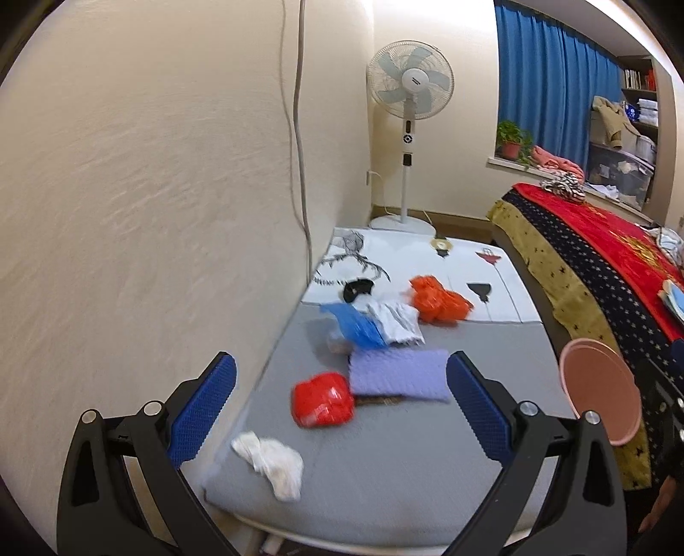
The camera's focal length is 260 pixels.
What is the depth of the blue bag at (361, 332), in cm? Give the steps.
Actual size ≈ 8.4 cm
Edge pixels: (337, 303), (375, 349)
Apparent size = √((375 - 337)² + (349 - 303)²) = 60 px
Depth = focal length × actual size / apparent size = 260 × 8.4 / 60 = 36.4 cm
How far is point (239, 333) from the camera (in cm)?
28.4
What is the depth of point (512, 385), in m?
0.305
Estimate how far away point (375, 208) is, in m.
1.684
